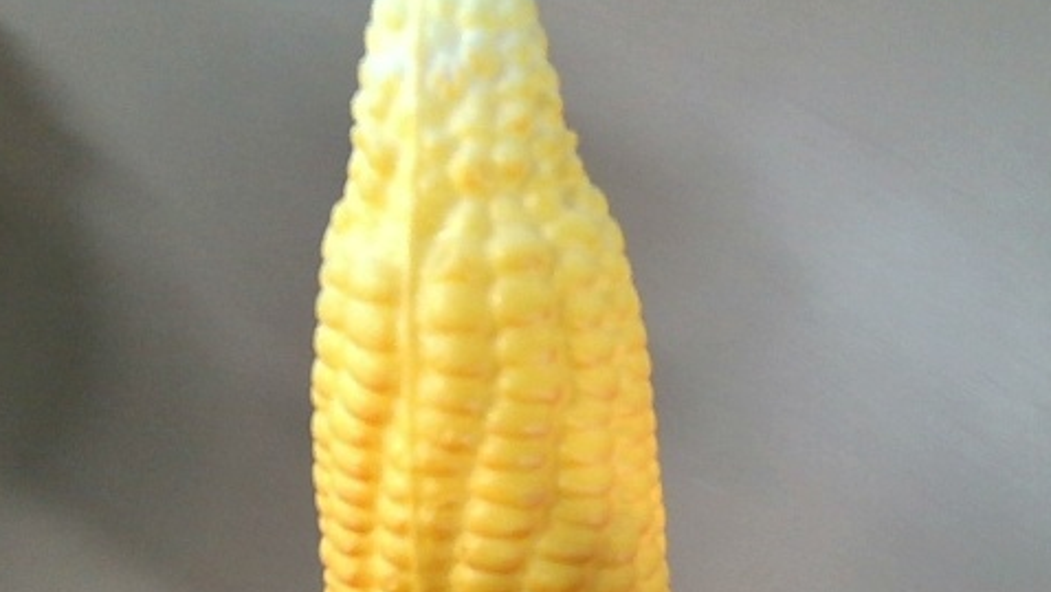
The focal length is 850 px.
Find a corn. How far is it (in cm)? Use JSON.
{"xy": [484, 463], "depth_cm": 8.8}
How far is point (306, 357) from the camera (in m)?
0.344
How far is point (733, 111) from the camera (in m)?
0.301
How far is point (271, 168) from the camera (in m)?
0.330
